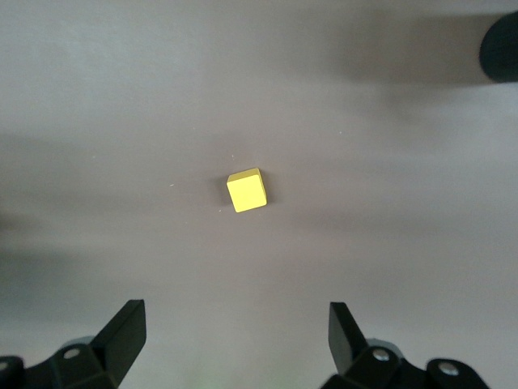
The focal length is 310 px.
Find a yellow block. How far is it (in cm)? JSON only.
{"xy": [245, 185], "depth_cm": 46.8}
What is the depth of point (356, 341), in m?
0.12
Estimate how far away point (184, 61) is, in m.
0.46
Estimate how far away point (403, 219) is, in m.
0.54
